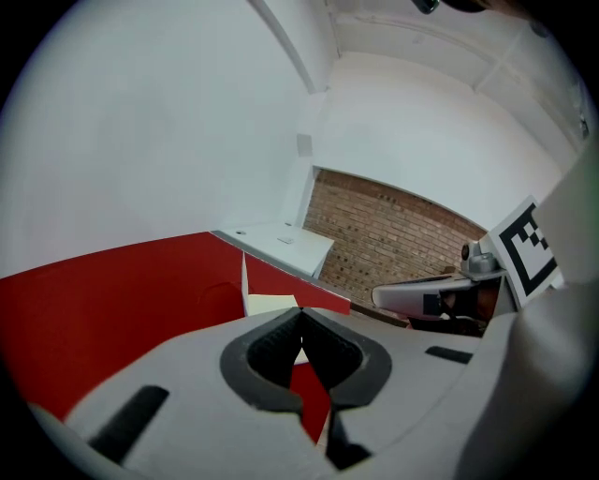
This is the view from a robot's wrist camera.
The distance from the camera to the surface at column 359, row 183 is 1.39 m.
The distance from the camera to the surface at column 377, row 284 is 1.47 m.
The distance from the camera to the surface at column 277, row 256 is 0.68 m.
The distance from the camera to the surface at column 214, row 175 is 0.63 m.
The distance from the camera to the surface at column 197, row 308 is 0.28 m.
